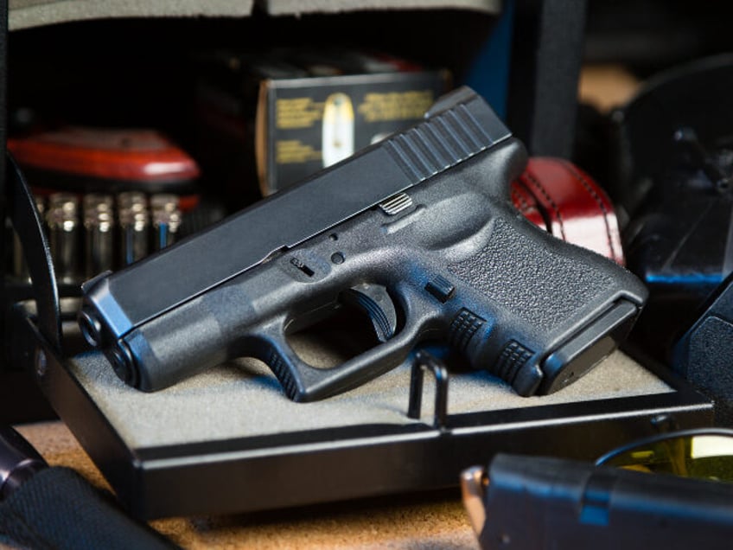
**Give me the range from the camera to the black semi-automatic pistol. Answer in mm.**
Roughly 587 millimeters.

**For this image, determine the depth of the textured pistol grip. Answer in mm.**
Roughly 582 millimeters.

**I'd like the distance from the camera to the spot at (59,14). Answer in mm.**
Roughly 649 millimeters.

**So how far is the black semi-automatic pistol @ (378,265) from the spot at (106,192)? Answer in mm.**
Roughly 160 millimeters.

